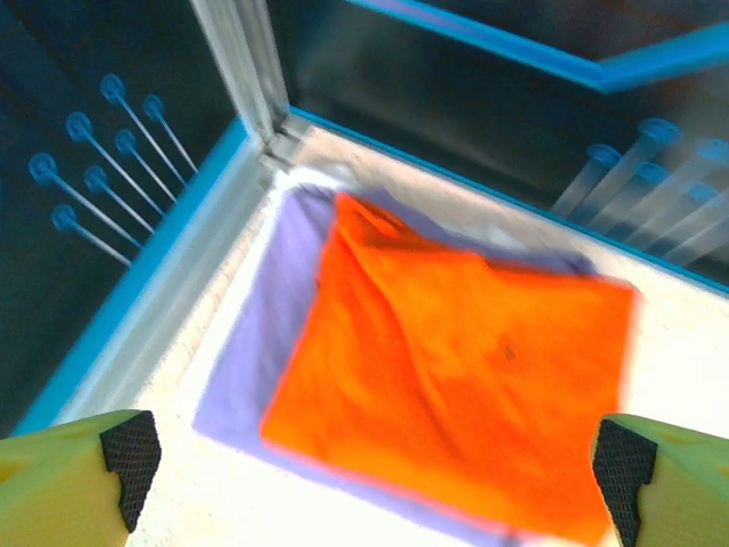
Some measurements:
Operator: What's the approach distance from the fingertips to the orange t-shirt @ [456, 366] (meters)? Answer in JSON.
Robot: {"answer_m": 0.182}
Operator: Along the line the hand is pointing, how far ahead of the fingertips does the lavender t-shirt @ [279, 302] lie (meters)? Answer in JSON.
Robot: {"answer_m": 0.238}
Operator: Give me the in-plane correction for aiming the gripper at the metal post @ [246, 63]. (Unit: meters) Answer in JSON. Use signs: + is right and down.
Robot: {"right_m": -0.117, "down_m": -0.060}
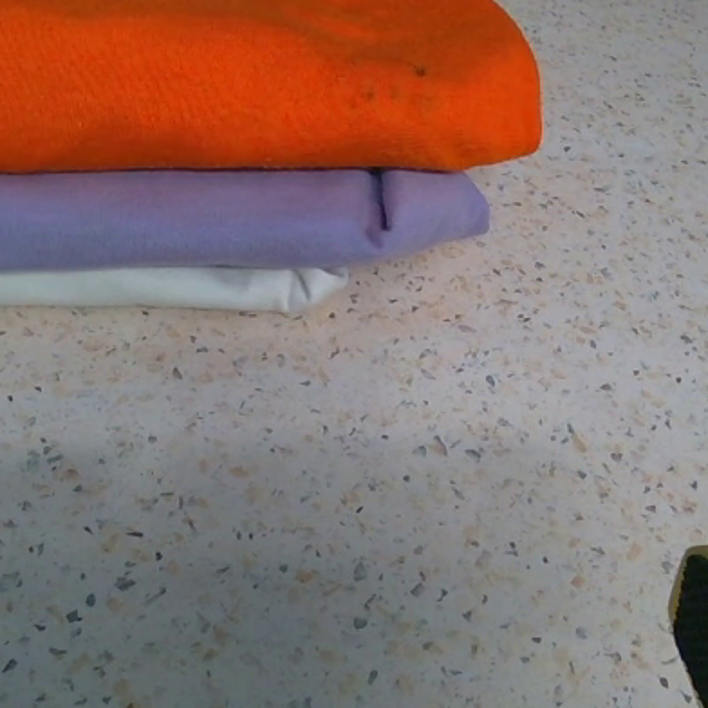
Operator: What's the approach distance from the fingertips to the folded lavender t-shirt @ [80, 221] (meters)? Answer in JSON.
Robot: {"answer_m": 0.102}
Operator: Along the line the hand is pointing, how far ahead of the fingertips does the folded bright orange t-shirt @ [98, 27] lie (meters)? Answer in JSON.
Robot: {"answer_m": 0.116}
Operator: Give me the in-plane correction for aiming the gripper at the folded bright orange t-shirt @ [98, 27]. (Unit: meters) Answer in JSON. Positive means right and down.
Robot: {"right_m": -0.056, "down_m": -0.060}
